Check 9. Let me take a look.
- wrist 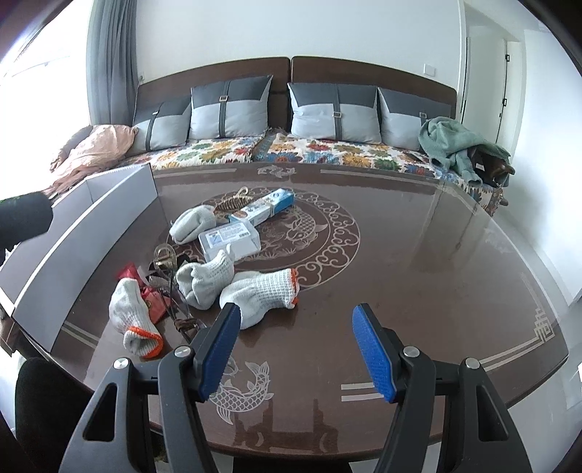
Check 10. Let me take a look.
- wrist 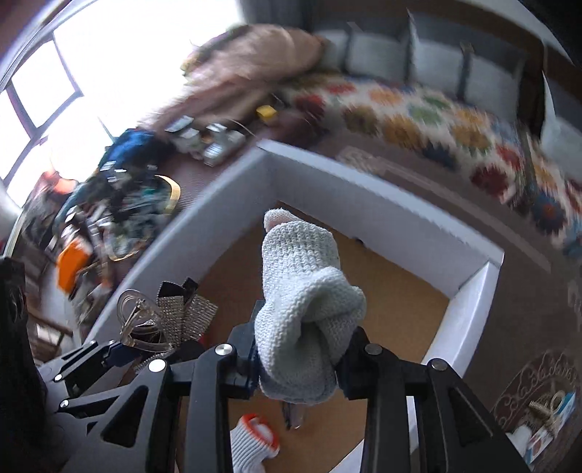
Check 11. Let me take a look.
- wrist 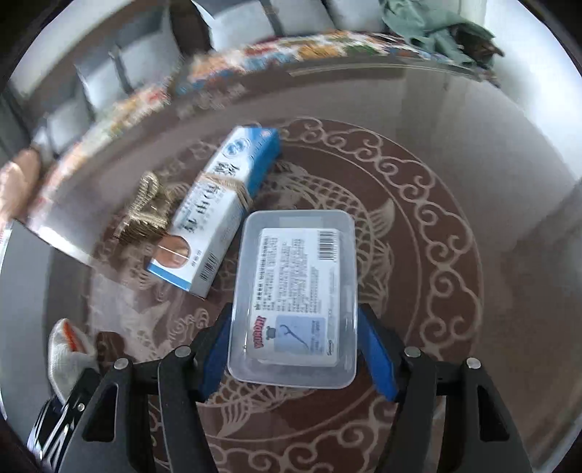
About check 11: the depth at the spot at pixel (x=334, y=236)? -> 11.6 cm
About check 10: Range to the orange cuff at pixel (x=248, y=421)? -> 17.7 cm
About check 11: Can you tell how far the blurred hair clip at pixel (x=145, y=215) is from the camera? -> 13.9 cm
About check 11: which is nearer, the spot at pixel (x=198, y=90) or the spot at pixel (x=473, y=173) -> the spot at pixel (x=473, y=173)
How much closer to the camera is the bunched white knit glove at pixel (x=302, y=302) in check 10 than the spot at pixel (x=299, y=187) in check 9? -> 46.9 cm
